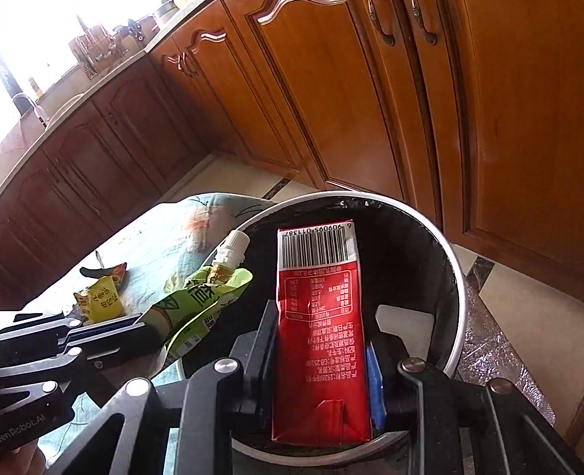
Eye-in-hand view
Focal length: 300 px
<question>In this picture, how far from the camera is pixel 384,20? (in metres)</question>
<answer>0.35 metres</answer>
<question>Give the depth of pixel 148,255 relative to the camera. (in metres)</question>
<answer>0.35 metres</answer>
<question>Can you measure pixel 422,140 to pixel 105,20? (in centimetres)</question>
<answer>192 centimetres</answer>
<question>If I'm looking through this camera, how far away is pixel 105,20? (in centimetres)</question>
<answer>118 centimetres</answer>
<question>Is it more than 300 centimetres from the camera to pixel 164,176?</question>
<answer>no</answer>
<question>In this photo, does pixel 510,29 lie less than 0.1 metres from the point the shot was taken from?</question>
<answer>no</answer>
